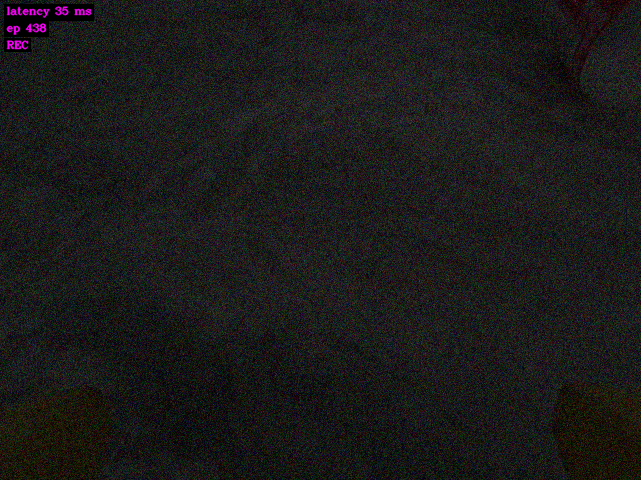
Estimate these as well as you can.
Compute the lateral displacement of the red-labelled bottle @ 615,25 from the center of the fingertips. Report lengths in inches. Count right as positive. 4.6
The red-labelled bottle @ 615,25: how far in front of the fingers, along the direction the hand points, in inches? 5.3
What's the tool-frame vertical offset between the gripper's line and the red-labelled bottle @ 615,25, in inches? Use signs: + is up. 2.9
